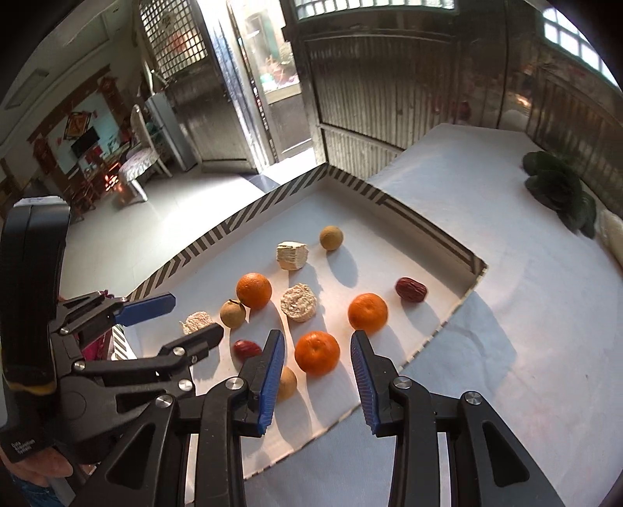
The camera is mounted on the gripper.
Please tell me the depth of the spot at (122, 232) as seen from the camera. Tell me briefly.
Close to 73.4 inches.
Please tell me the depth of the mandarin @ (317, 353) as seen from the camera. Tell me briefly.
Close to 6.3 inches.
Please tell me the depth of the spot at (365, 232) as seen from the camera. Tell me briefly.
Close to 9.8 inches.
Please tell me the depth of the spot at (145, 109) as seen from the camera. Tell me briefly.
Close to 68.9 inches.
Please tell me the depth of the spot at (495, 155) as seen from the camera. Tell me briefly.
Close to 12.1 inches.
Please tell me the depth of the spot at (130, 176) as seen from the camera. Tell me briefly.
Close to 70.6 inches.
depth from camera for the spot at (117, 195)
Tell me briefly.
Its depth is about 99.4 inches.
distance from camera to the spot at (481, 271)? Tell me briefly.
I'd say 6.7 inches.
